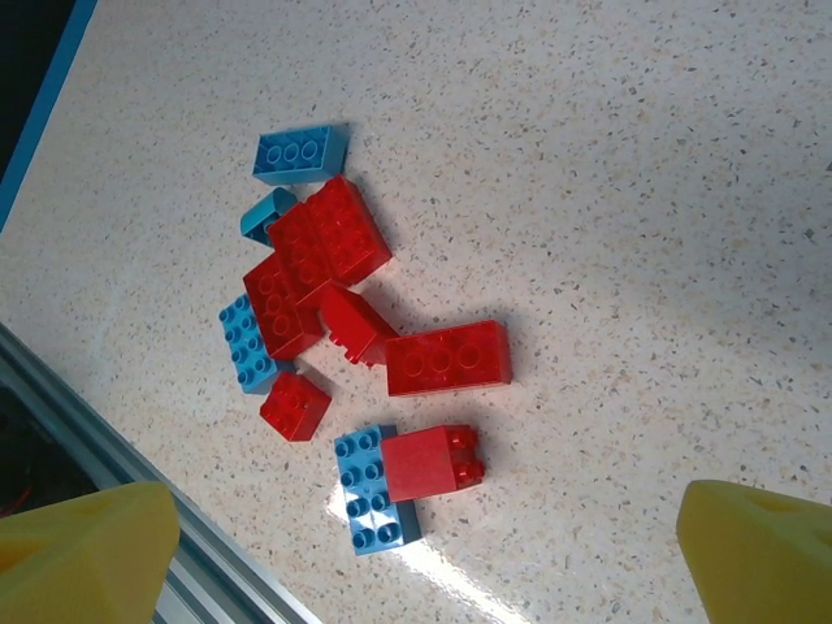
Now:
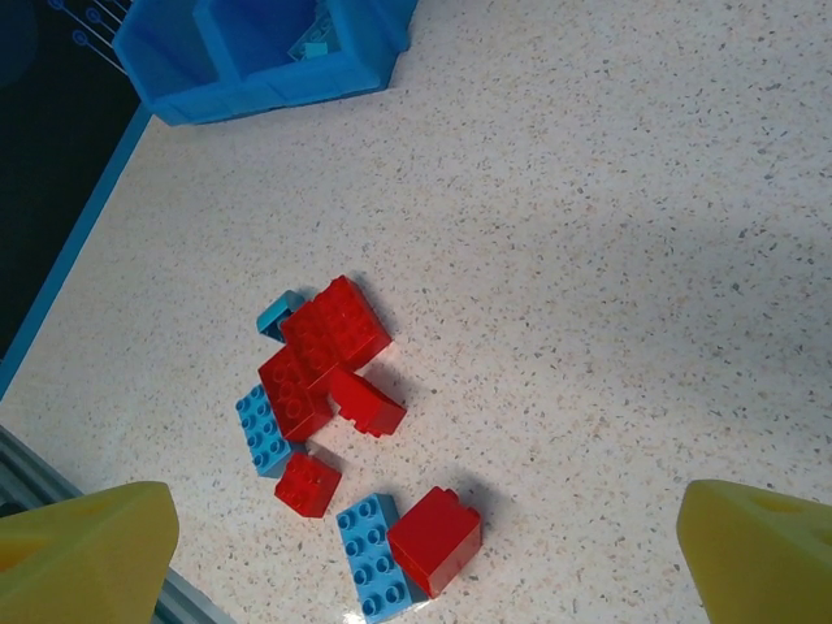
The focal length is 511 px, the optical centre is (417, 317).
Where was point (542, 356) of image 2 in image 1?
[563, 293]
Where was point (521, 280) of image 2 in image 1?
[548, 199]
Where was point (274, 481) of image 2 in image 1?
[260, 400]
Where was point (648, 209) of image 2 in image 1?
[714, 124]
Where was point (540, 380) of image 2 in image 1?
[557, 320]
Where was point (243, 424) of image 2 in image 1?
[227, 337]
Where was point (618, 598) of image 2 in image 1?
[614, 561]
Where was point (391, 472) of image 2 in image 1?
[384, 402]
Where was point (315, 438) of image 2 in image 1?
[304, 357]
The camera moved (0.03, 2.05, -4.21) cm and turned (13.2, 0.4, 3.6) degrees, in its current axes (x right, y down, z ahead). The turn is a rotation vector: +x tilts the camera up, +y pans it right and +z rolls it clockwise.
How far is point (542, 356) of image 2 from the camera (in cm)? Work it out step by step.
In image 1: (563, 293)
Lens distortion: small
Without the rotation = (563, 293) rotated by (-13.2, -0.4, -3.6) degrees = (563, 402)
Parallax in y = 402 - 356 = 46 px
Pixels from centre = 402 - 317 = 85 px
Depth = (focal length * move down - pixels from centre * move ahead) / parallax = (511 * 2.05 - 85 * (-4.21)) / 46 = (1047.55 - (-357.85)) / 46 = 1405.4 / 46 = 30.6 cm
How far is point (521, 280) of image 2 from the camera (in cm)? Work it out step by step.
In image 1: (548, 199)
Lens distortion: small
Without the rotation = (548, 199) rotated by (-13.2, -0.4, -3.6) degrees = (537, 311)
Parallax in y = 311 - 280 = 31 px
Pixels from centre = 311 - 317 = -6 px
Depth = (focal length * move down - pixels from centre * move ahead) / parallax = (511 * 2.05 - (-6) * (-4.21)) / 31 = (1047.55 - 25.26) / 31 = 1022.29 / 31 = 33.0 cm
